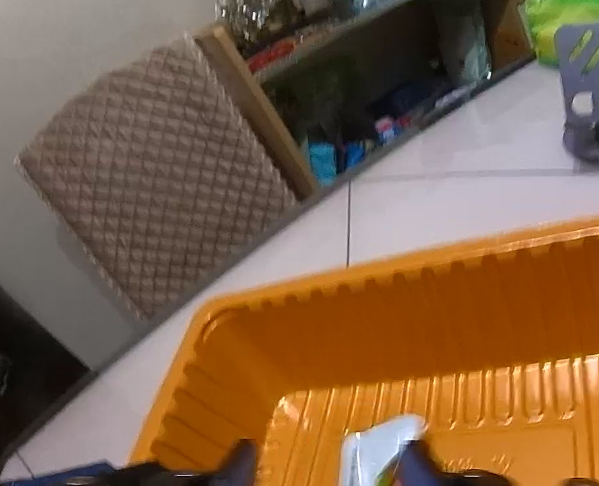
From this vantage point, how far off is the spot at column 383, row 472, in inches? 7.4in from the camera.
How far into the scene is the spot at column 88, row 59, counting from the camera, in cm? The depth is 103.7cm.
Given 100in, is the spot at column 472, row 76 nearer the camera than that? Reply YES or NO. YES
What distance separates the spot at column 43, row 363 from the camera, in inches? 92.5in from the camera.
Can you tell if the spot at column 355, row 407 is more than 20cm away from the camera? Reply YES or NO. YES
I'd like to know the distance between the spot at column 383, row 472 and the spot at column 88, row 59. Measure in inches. 44.9in
